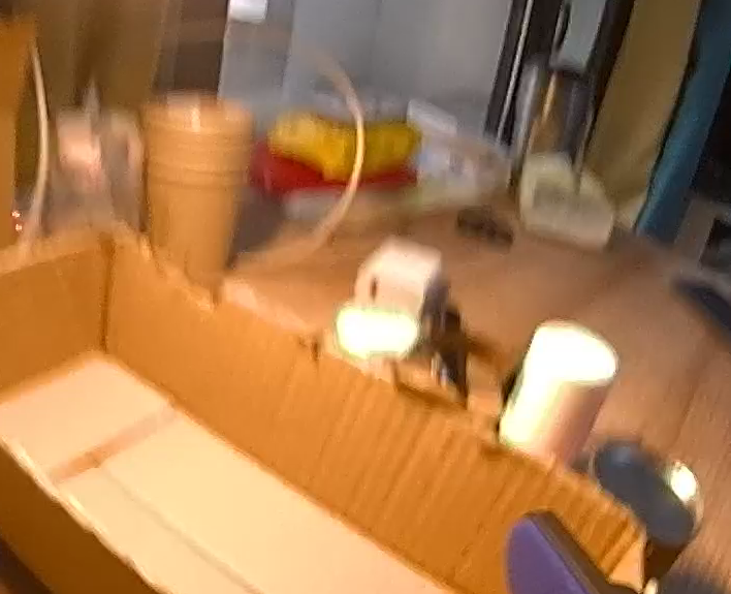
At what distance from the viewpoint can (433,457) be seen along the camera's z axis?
0.226m

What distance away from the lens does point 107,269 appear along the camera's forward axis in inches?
11.15

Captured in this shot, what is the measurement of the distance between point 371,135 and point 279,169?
0.092m

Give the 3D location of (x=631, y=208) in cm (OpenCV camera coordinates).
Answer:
(55.7, -18.7, 122.8)

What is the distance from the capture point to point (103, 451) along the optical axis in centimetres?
24.3

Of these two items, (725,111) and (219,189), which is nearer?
(219,189)

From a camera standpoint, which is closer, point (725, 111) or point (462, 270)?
point (462, 270)

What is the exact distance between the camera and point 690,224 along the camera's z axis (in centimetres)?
126.7

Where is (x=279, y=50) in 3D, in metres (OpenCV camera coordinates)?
(-0.301, -0.956, 2.304)

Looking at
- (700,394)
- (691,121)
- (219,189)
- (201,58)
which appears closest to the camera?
(219,189)

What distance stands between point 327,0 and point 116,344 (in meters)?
2.398

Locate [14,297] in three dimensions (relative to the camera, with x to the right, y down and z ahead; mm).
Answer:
(-147, -2, 238)

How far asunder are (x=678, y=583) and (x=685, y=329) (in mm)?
314

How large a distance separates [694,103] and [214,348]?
1.194 m

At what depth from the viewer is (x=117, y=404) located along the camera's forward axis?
270mm

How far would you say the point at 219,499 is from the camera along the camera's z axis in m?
0.242

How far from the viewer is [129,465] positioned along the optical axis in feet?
0.797

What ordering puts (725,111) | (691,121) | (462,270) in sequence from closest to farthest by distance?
(462,270)
(691,121)
(725,111)

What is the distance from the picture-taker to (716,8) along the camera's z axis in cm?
105.1

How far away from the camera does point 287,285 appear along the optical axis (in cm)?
43.4

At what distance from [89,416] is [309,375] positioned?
103mm

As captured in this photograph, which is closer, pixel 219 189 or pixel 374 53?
pixel 219 189

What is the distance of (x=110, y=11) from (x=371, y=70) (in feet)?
7.691
